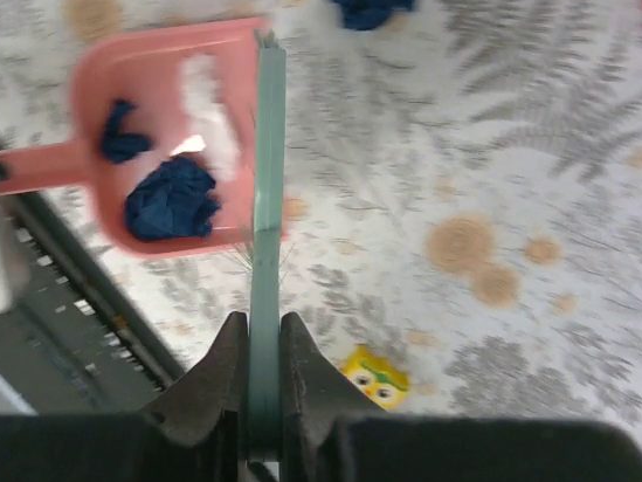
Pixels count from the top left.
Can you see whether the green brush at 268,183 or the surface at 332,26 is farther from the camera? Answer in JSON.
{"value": "surface at 332,26"}

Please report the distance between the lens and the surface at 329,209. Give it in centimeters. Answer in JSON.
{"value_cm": 35.9}

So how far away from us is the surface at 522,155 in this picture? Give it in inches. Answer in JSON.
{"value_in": 13.5}

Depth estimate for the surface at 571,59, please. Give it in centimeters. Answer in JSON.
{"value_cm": 32.2}

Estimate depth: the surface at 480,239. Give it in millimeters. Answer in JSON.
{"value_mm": 363}

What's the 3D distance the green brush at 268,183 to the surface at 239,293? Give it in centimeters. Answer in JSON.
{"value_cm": 26.9}

